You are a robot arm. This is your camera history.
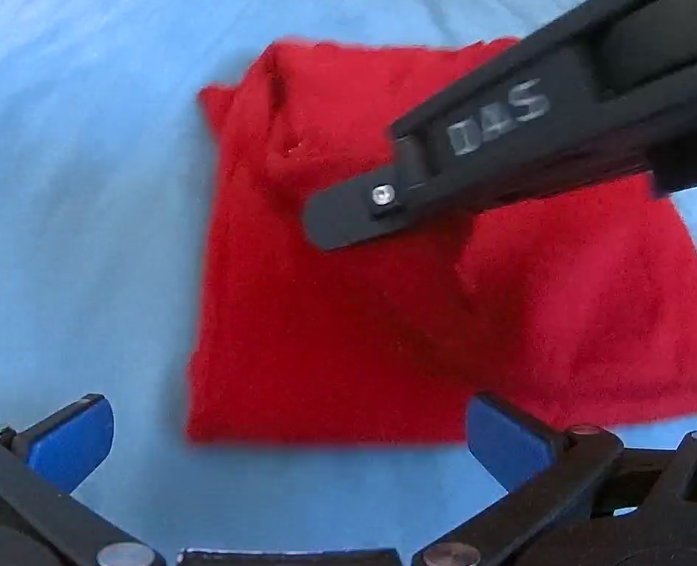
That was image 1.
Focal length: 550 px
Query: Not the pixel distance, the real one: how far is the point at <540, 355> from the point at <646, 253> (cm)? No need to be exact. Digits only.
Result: 10
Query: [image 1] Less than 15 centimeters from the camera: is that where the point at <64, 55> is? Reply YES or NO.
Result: NO
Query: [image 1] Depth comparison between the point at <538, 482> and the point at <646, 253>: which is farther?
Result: point at <646, 253>
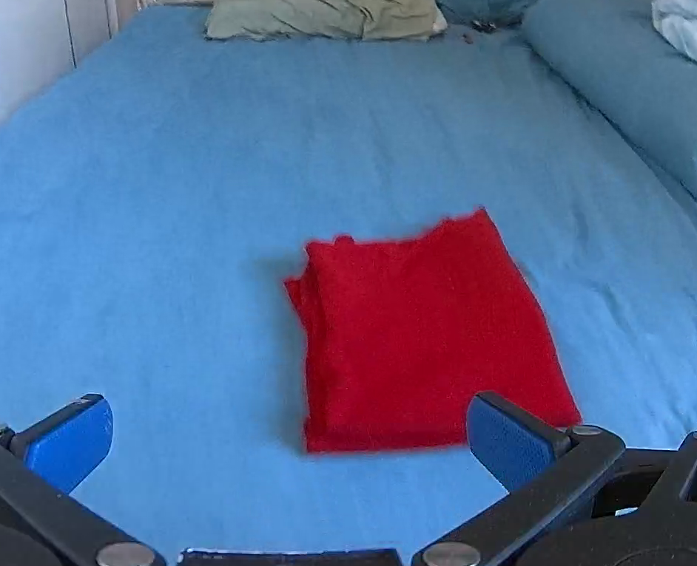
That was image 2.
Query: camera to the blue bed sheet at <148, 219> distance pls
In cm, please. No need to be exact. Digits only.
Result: 63
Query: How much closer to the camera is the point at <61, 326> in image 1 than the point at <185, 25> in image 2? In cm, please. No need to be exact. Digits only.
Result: 125
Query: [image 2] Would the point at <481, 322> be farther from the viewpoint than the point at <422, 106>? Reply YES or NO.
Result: NO
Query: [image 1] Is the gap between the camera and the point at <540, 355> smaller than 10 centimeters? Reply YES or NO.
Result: NO
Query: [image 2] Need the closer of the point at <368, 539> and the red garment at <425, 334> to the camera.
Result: point at <368, 539>
